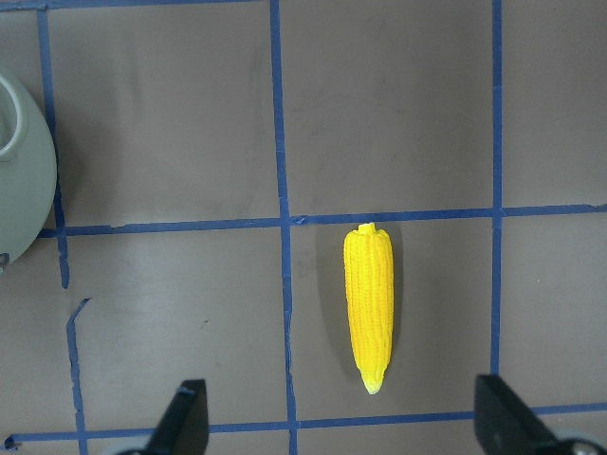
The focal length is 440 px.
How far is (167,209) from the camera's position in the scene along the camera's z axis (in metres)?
0.48

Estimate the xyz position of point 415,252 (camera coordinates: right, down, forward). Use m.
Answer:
(0.124, 0.026, 0.491)

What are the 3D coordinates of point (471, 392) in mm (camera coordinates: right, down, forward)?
(194, 191, 512)

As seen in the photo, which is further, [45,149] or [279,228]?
[279,228]

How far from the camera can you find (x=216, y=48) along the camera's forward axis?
0.46m

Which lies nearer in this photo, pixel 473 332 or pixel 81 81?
pixel 81 81

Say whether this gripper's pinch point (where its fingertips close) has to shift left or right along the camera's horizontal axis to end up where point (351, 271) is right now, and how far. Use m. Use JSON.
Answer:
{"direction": "right", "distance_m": 0.036}

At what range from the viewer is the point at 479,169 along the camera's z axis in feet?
1.58

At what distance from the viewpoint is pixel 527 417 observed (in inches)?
4.58

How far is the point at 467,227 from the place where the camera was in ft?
1.60

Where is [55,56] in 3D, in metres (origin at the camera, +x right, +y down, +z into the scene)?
(-0.260, -0.180, 0.457)

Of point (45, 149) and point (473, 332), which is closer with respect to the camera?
point (45, 149)

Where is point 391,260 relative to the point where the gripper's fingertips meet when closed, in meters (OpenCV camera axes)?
(0.078, -0.025, 0.302)

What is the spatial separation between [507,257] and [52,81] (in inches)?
20.76

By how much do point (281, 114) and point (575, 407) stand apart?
0.48m

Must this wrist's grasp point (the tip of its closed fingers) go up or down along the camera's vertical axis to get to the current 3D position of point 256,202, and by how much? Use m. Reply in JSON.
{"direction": "up", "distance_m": 0.087}

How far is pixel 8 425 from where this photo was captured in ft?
1.65

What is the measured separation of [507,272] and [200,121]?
1.239ft

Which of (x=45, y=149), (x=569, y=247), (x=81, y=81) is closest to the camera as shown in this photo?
(x=45, y=149)

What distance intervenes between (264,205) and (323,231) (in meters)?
0.07

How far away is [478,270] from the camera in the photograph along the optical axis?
1.623 feet

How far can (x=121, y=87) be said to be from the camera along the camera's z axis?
46.2 cm

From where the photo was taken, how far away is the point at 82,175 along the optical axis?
47.2cm

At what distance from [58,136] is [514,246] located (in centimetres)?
51.1

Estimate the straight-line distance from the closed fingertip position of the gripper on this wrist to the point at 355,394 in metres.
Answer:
0.38

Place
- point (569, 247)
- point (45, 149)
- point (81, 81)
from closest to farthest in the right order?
point (45, 149), point (81, 81), point (569, 247)

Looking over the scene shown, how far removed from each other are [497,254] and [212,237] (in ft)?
1.04
